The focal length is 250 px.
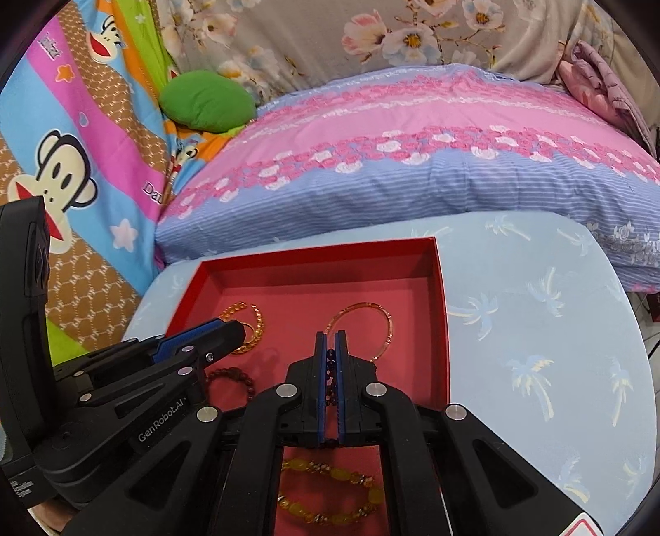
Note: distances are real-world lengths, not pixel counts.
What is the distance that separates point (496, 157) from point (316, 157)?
0.890ft

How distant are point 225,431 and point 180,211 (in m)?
0.481

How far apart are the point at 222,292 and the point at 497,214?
1.103ft

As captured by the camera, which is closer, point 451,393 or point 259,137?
point 451,393

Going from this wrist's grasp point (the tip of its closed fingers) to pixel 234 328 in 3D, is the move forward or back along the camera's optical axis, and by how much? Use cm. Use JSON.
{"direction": "forward", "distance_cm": 2.1}

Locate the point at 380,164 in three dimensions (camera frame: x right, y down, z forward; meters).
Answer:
(0.064, -0.148, 0.308)

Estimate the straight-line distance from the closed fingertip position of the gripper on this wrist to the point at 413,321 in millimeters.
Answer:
95

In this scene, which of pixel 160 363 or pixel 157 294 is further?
pixel 157 294

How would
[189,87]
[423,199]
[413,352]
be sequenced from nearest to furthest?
[413,352]
[423,199]
[189,87]

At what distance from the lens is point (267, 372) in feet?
0.681

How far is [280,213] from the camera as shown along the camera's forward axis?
34.0cm

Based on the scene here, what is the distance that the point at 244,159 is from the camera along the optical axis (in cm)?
47.5

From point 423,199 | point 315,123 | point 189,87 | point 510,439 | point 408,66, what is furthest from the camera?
point 408,66

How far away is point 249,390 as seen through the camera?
0.646 ft

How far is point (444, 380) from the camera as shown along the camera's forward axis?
0.124 metres

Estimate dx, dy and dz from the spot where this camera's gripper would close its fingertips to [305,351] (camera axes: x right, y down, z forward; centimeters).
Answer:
(-2.3, 2.6, 8.2)

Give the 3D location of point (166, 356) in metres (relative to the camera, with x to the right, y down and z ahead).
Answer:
(-0.093, 0.045, 0.118)

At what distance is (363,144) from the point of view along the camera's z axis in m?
0.364

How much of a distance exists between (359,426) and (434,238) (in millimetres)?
155

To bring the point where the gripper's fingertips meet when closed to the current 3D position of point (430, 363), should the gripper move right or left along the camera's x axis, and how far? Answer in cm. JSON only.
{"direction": "right", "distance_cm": 7.2}

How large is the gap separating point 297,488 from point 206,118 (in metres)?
0.879

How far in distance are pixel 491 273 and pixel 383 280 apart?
103 mm

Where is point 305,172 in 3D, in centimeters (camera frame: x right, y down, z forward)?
(-3.8, -15.3, 35.1)

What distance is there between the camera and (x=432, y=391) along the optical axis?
0.157 meters

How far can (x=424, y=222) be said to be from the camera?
0.870ft

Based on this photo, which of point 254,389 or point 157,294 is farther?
point 157,294

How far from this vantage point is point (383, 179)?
0.290m
